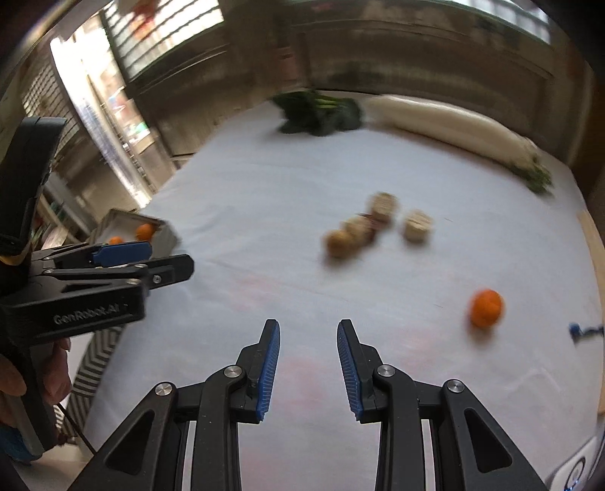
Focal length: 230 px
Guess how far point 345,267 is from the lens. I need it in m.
About 0.206 meters from the camera.
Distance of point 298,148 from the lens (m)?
Depth: 0.338 meters.
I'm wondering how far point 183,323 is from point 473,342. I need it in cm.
Just about 26.3 centimeters.
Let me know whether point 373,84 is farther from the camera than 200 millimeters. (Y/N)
Y
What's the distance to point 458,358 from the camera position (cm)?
14.3 centimeters or so.
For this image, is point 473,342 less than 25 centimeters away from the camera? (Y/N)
Y
